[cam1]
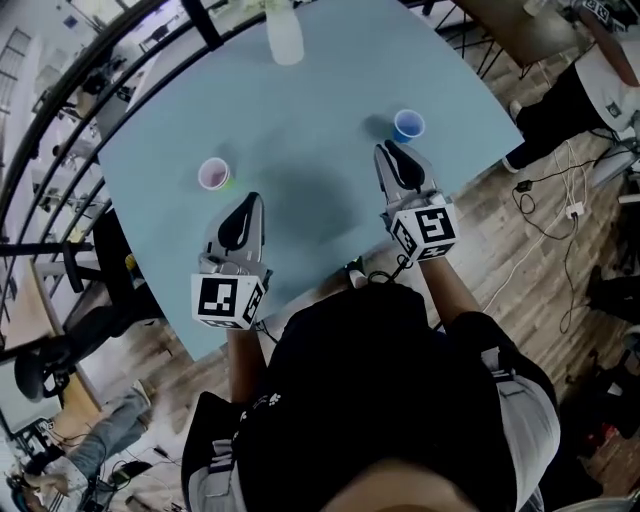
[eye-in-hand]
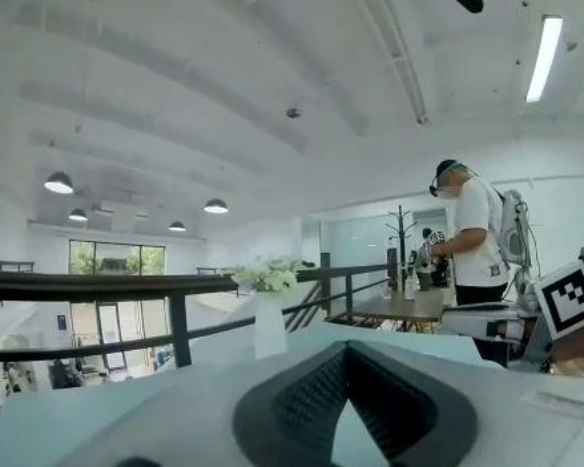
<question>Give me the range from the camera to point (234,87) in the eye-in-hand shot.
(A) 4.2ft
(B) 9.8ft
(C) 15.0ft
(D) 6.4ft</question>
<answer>(B) 9.8ft</answer>
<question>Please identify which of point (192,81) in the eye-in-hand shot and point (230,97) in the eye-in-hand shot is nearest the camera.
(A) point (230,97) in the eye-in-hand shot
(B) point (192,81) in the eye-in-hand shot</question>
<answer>(B) point (192,81) in the eye-in-hand shot</answer>
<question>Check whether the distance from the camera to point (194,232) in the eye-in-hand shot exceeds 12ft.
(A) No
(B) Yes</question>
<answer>(B) Yes</answer>
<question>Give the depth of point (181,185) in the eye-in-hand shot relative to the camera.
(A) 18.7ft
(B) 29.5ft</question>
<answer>(A) 18.7ft</answer>
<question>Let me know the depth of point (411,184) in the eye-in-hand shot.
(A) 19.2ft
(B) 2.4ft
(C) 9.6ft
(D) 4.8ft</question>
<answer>(C) 9.6ft</answer>
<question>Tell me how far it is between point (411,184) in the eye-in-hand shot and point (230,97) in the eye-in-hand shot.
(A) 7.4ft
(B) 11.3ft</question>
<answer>(B) 11.3ft</answer>
